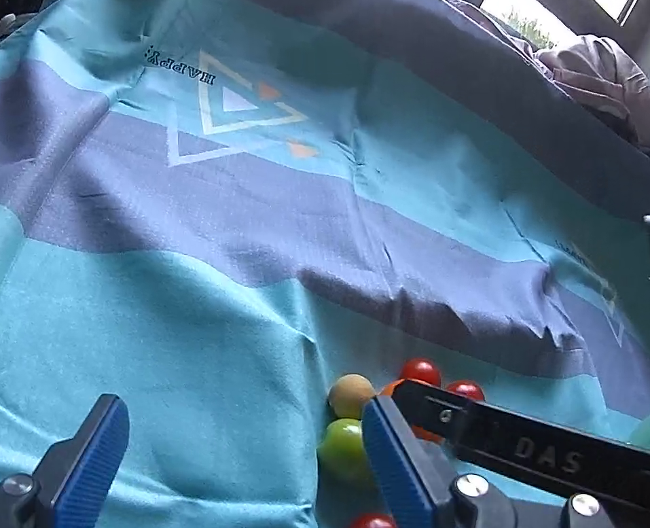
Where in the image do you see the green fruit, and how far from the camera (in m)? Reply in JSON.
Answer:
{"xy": [343, 450], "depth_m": 0.179}

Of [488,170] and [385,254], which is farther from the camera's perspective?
[488,170]

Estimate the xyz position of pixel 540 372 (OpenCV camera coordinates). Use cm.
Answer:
(18.8, 8.6, 31.4)

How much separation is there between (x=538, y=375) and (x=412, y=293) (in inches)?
5.96

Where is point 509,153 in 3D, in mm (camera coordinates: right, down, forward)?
(280, -166, 569)

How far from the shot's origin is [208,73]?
409 mm

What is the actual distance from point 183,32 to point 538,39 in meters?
1.32

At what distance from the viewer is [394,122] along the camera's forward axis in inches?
19.26

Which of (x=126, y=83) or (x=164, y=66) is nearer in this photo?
(x=126, y=83)

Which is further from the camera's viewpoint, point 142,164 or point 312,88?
point 312,88

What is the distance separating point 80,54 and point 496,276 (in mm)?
463

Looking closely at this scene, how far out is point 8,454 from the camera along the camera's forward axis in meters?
0.12

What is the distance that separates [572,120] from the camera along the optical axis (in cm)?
57.8

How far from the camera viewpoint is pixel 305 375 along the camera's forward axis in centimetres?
19.8

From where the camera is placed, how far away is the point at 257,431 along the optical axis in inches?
6.63

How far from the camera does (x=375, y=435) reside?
107 mm

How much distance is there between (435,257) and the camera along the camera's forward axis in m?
0.37

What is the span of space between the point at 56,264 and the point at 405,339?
0.709 feet
